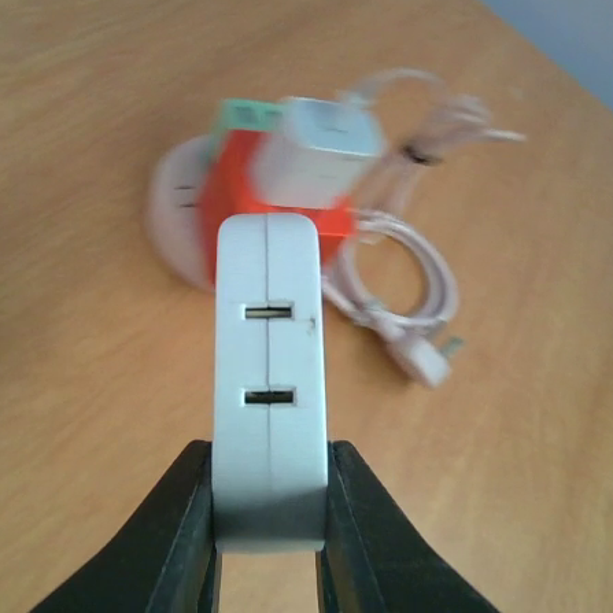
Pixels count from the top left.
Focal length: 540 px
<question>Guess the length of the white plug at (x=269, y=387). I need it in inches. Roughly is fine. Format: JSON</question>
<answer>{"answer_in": 2}</answer>
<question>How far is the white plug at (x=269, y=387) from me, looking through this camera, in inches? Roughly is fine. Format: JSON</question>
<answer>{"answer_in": 3}</answer>
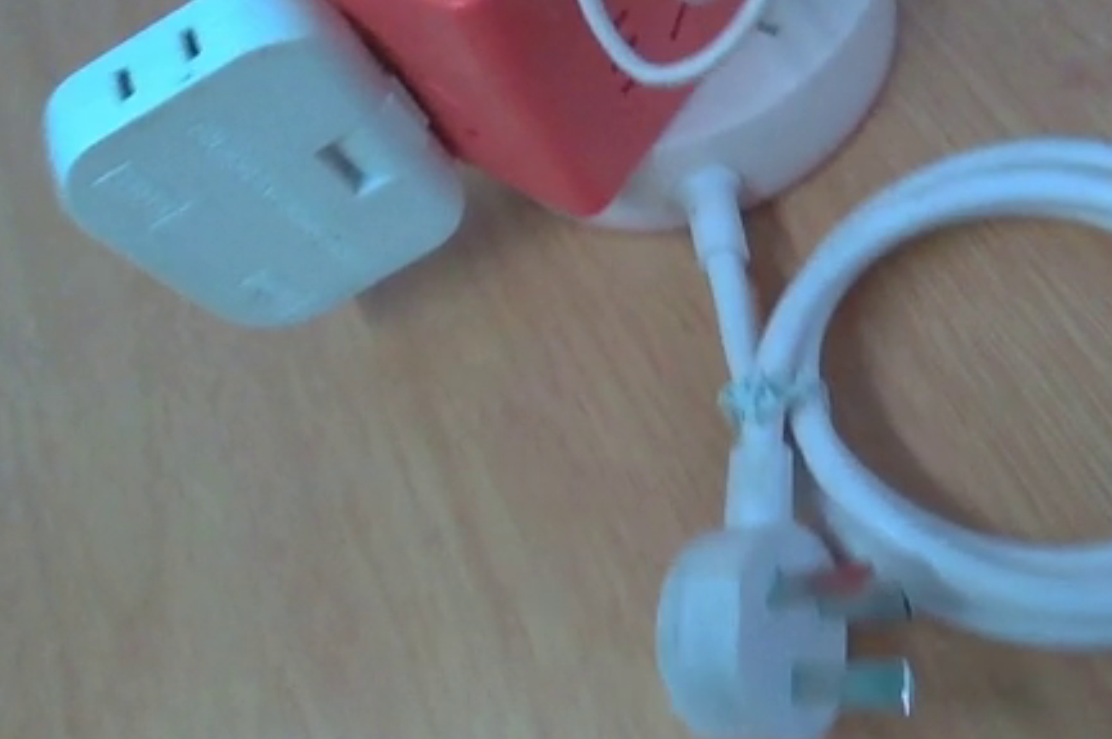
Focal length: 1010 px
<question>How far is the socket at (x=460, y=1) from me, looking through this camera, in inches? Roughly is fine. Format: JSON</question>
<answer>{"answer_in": 6}</answer>
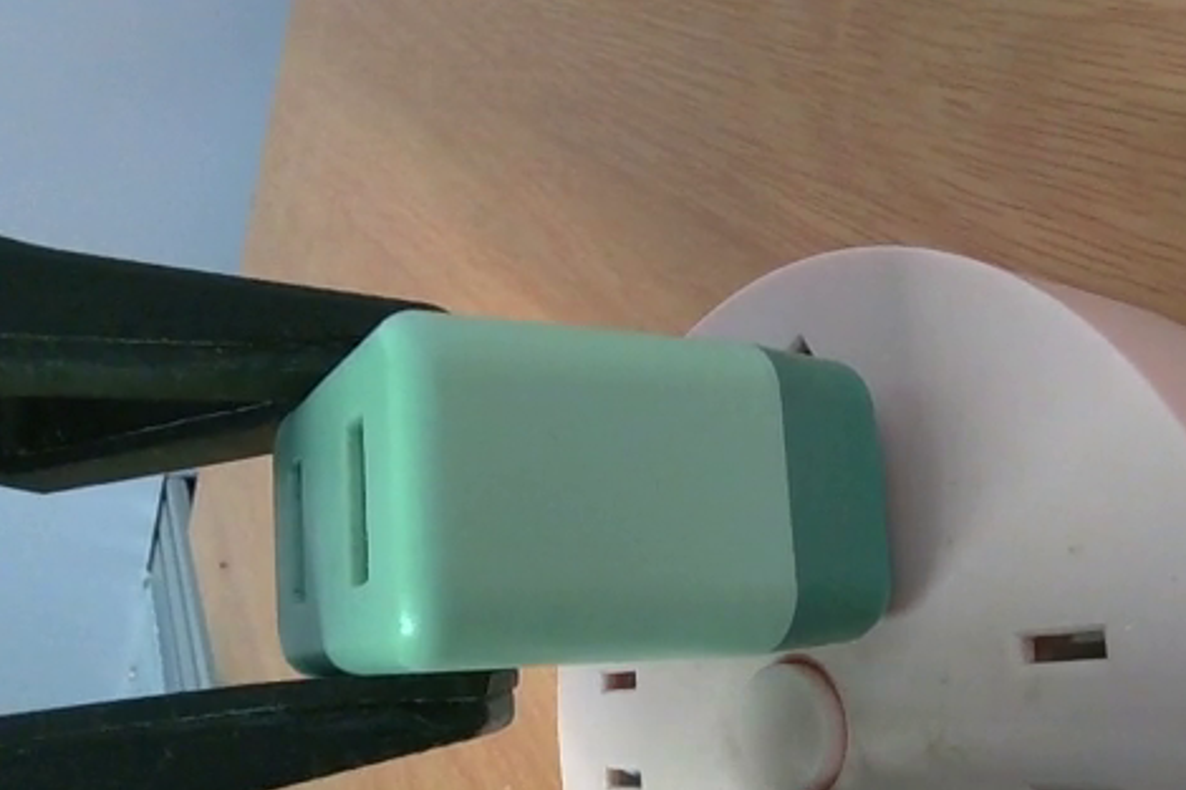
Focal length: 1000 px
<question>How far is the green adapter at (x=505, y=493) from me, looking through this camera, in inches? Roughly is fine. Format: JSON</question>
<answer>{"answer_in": 3}</answer>
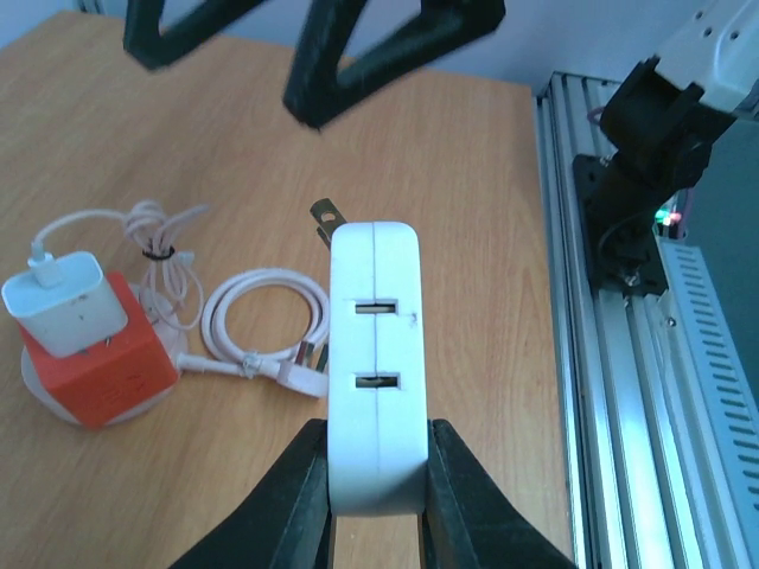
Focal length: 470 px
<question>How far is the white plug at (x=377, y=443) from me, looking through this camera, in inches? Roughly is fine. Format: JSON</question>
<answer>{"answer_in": 3}</answer>
